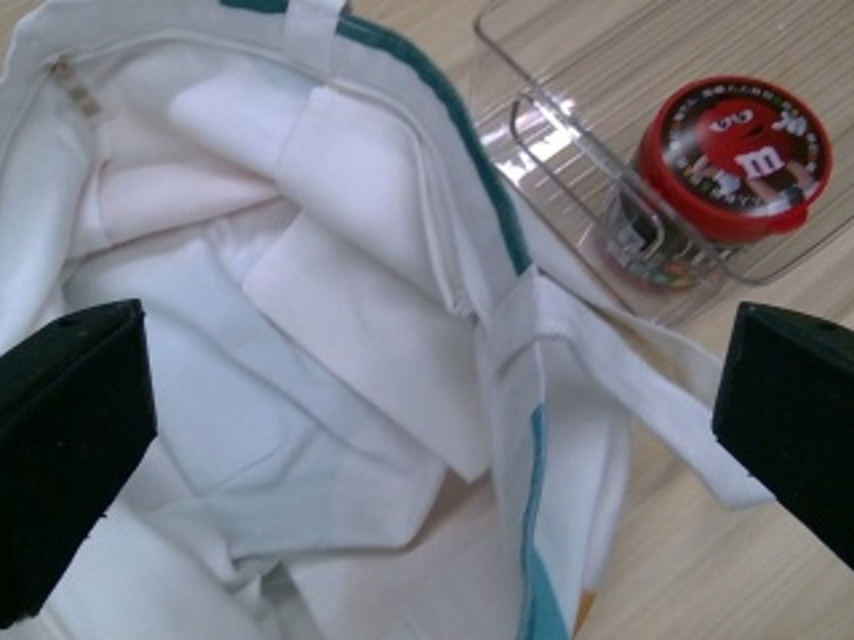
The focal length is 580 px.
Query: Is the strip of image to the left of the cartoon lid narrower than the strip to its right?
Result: no
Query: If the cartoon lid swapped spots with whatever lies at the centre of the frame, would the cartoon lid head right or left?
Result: left
